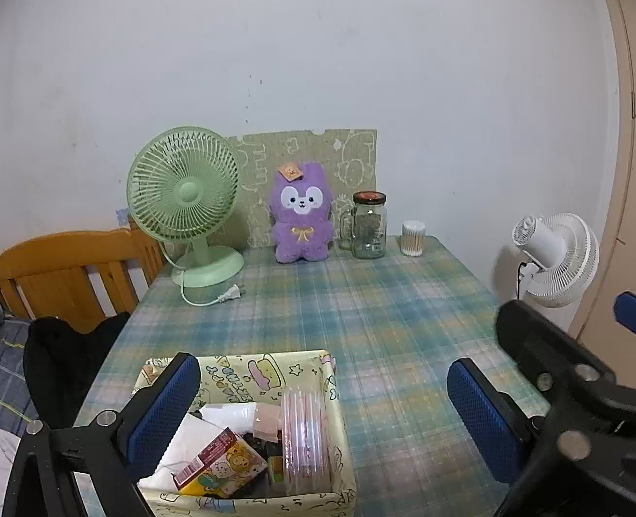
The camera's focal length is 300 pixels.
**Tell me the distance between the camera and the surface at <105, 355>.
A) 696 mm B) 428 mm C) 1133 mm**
A)

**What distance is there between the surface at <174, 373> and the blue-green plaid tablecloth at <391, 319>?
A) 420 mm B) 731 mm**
A)

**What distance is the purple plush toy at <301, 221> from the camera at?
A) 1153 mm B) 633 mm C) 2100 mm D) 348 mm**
B)

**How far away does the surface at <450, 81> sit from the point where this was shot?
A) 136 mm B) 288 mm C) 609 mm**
C)

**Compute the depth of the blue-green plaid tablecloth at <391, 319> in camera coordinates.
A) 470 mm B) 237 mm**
A)

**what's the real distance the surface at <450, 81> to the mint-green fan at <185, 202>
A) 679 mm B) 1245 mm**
A)

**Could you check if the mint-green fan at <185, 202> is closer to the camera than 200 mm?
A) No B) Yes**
A)

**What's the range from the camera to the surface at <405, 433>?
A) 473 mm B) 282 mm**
B)

